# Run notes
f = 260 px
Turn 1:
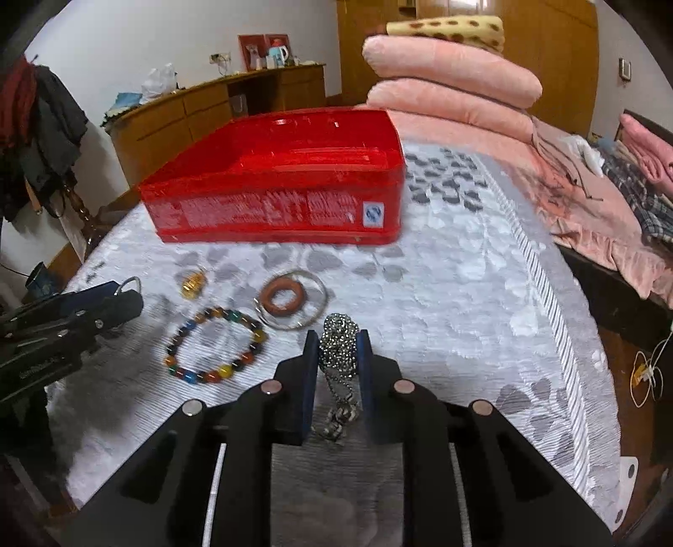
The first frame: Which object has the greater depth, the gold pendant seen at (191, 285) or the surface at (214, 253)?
the surface at (214, 253)
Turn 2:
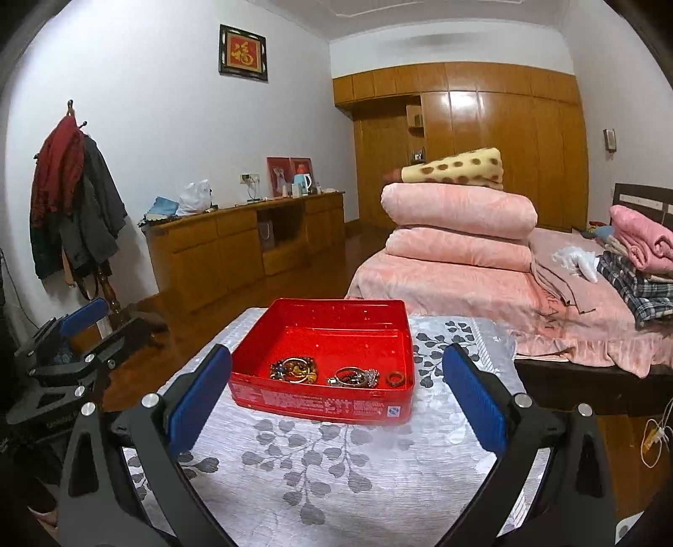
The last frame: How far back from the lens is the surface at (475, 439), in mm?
approx. 235 mm
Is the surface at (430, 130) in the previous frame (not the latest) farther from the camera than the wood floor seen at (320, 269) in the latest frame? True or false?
false
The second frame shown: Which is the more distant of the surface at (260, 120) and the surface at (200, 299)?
the surface at (260, 120)
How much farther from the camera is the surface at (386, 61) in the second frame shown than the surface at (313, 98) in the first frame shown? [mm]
462 mm
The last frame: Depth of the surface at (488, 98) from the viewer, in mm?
approx. 2239 mm
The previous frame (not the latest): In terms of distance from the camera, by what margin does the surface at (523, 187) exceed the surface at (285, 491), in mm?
approx. 472 mm
